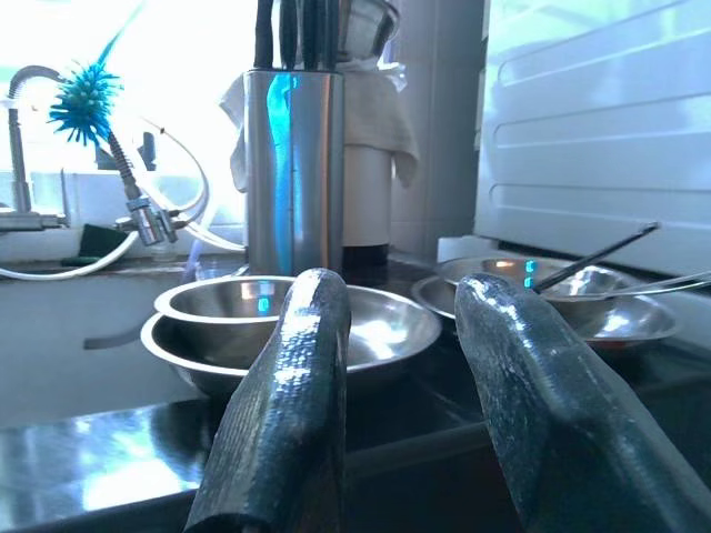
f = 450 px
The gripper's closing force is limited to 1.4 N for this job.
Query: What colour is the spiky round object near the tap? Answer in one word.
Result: Blue
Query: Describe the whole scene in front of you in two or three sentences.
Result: I see a kitchen counter with a dark, glossy surface holding metal bowls on the left and right, with utensils resting in the ones on the right. Behind them is a metal holder with dark-handled knives, and to the left are a sink area, a tap and a spiky blue object in front of a bright window. My two dark gripper fingers are in the foreground, and a white ridged panel stands on the right.
Query: Can you measure the spot at (343, 310) to the bowls at (221, 305), in centimetres? Roughly is fine. Format: JSON
Result: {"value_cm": 27}
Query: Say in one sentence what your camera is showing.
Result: My two dark gripper fingers are reaching toward shiny metal bowls on a kitchen counter, with a knife block behind them.
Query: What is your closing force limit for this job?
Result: My closing force limit is 1.4 N.
